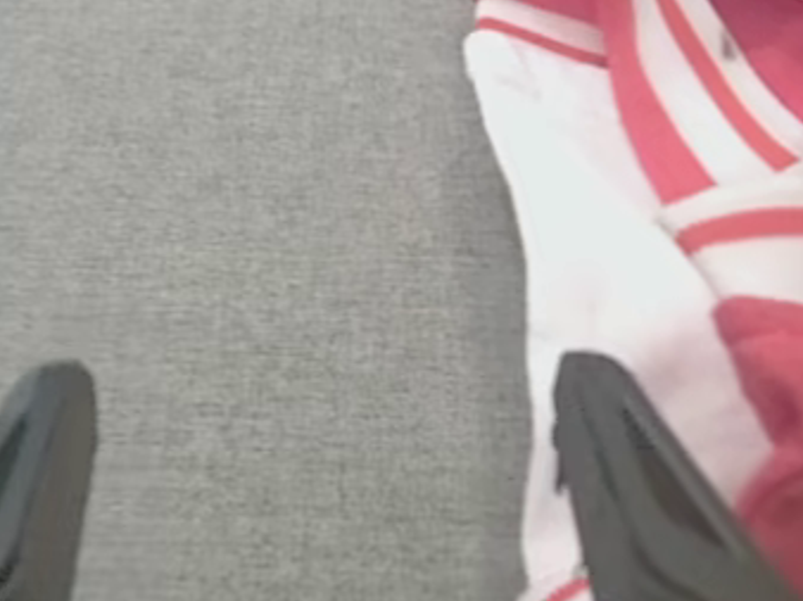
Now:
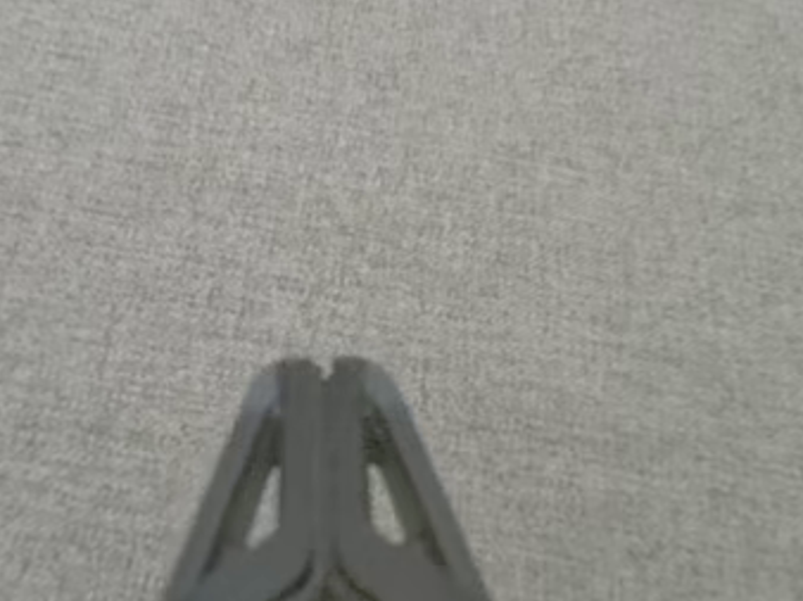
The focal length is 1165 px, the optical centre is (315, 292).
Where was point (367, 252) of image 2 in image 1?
[282, 368]
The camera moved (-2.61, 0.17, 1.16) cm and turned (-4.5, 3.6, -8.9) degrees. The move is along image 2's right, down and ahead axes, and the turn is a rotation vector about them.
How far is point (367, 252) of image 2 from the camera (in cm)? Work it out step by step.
In image 1: (282, 368)
Lens distortion: small
Corrected for the turn = (282, 368) rotated by (4.5, -3.6, 8.9) degrees = (205, 265)
Disparity in x = 205 − 367 = -162 px
Pixels from centre = 205 − 315 = -110 px
Depth = (focal length × move right − pixels from centre × move ahead) / disparity = (1165 × (-2.61) − (-110) × 1.16) / (-162) = (-3040.65 − (-127.6)) / (-162) = -2913.05 / (-162) = 18.0 cm
